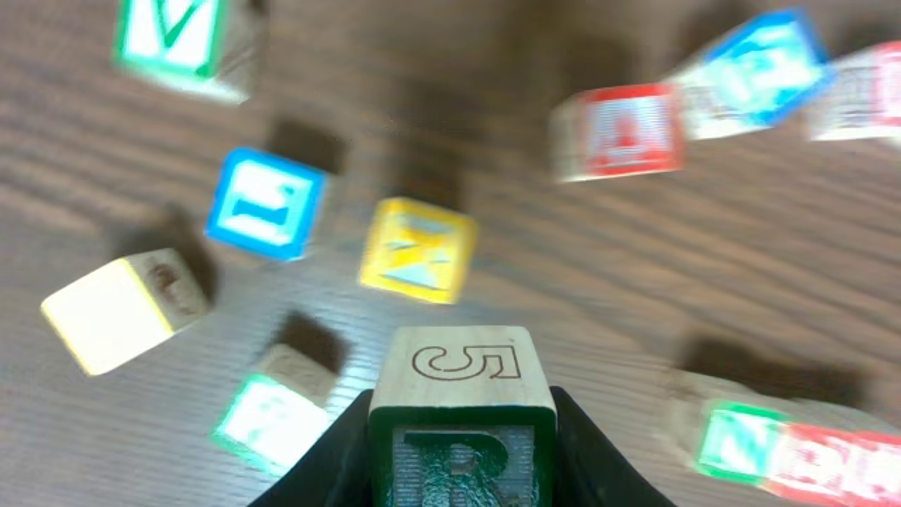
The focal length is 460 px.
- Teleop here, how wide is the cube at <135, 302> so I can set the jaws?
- 0.030 metres
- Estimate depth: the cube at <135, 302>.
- 0.148 metres
